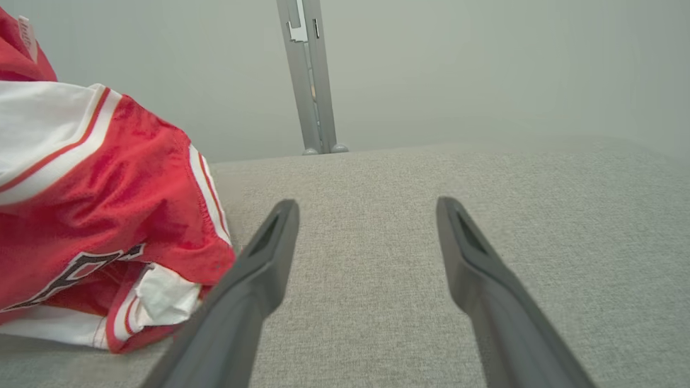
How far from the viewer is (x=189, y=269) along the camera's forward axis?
235 mm

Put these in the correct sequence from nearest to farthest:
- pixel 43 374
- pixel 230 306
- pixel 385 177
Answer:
pixel 230 306 < pixel 43 374 < pixel 385 177

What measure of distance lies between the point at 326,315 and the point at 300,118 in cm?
58.1

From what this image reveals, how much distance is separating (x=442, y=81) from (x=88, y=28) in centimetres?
70.5

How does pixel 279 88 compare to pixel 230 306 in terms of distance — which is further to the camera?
pixel 279 88

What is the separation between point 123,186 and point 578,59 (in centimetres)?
83.1

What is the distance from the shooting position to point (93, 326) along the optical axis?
235 mm

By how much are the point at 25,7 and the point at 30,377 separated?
28.98 inches

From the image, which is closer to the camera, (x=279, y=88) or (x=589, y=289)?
(x=589, y=289)

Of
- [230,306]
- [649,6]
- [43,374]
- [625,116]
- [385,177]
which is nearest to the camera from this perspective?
[230,306]

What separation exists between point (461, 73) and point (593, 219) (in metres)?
0.493

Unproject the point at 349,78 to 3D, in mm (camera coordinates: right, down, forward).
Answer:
(9, -240, 712)

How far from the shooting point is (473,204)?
0.325 meters

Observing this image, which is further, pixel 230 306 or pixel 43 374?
pixel 43 374

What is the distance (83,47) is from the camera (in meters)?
0.667

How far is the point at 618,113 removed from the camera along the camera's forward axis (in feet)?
2.470

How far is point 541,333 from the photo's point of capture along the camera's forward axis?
0.209ft

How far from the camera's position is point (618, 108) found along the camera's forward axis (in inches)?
29.43

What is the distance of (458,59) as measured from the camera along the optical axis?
69.1cm

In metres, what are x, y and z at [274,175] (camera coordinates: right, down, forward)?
(-0.084, -0.022, 0.420)

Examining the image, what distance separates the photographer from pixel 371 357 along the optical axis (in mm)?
210

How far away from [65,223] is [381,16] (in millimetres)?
618

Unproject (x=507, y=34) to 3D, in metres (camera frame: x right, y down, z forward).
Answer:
(0.321, -0.316, 0.664)
